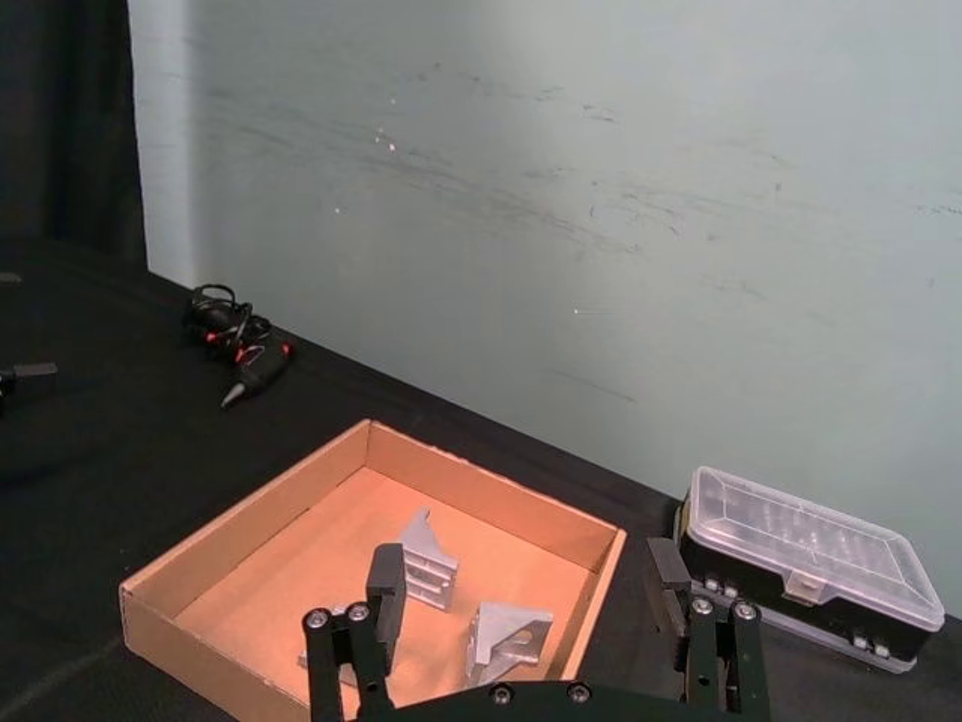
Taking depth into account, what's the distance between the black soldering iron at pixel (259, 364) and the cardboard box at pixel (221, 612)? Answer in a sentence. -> It's about 25.3 cm.
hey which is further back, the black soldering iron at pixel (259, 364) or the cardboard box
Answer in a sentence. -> The black soldering iron is further away.
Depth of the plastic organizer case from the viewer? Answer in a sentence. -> It's 37.2 cm away.
